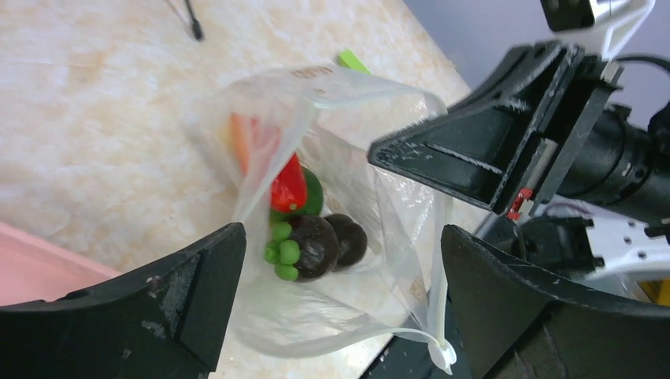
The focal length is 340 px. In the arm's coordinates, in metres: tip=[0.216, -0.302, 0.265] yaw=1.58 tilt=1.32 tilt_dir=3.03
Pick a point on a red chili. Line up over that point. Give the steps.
Red chili: pixel (289, 185)
Going straight down, the gripper lands at: (239, 297)
Gap right in the picture ~ 0.014 m
Gap up in the picture ~ 0.082 m
Picture right, in the arm's axes = (cos(yaw), sin(yaw)) = (cos(1.58), sin(1.58)) = (-0.009, 1.000)
Picture up, in the arm's axes = (-sin(yaw), cos(yaw)) = (-1.000, -0.009)
Move = gap right * picture right + gap up * picture up = 0.014 * (-0.009, 1.000) + 0.082 * (-1.000, -0.009) = (-0.082, 0.013) m
Goal = tip + move = (0.216, -0.302) + (-0.082, 0.013) = (0.134, -0.289) m
Length of the move = sqrt((-0.082)**2 + 0.013**2) = 0.083 m
Lined up before the move (within 0.02 m)? 0.083 >= 0.02, so no
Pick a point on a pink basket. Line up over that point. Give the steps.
Pink basket: pixel (45, 272)
Going straight down, the gripper lands at: (239, 297)
Gap right in the picture ~ -0.166 m
Gap up in the picture ~ 0.011 m
Picture right, in the arm's axes = (cos(yaw), sin(yaw)) = (cos(1.58), sin(1.58)) = (-0.009, 1.000)
Picture up, in the arm's axes = (-sin(yaw), cos(yaw)) = (-1.000, -0.009)
Move = gap right * picture right + gap up * picture up = -0.166 * (-0.009, 1.000) + 0.011 * (-1.000, -0.009) = (-0.010, -0.166) m
Goal = tip + move = (0.216, -0.302) + (-0.010, -0.166) = (0.206, -0.468) m
Length of the move = sqrt((-0.010)**2 + (-0.166)**2) = 0.166 m
Lined up before the move (within 0.02 m)? 0.166 >= 0.02, so no
